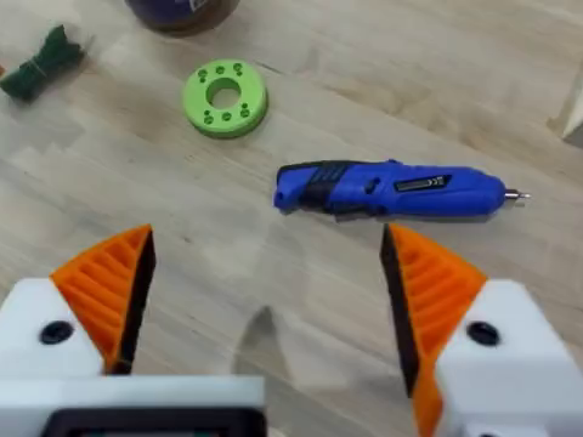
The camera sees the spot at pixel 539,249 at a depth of 422 millimeters.
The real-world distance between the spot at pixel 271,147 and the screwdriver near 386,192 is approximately 132 millimeters.
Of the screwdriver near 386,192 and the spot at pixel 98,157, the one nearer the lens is the screwdriver near 386,192.
